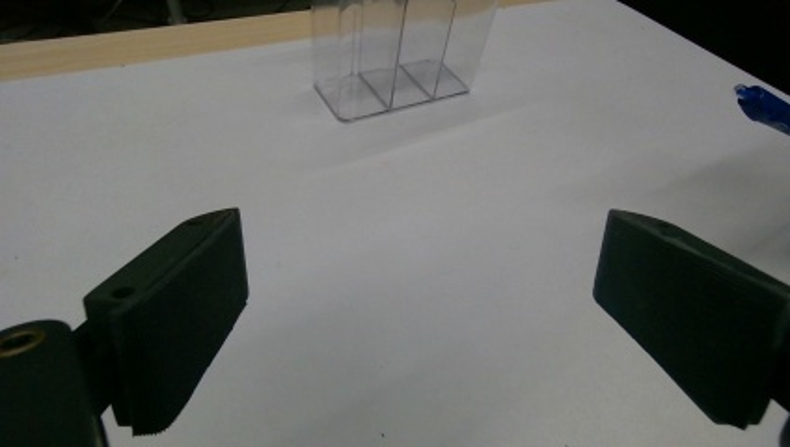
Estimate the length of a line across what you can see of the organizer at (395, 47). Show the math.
Real span ≈ 13.5 cm
Opposite edges: (313, 60), (479, 60)
Span in pixels = 479 - 313 = 166 px
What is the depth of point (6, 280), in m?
0.200
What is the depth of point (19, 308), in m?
0.192
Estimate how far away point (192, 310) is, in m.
0.075
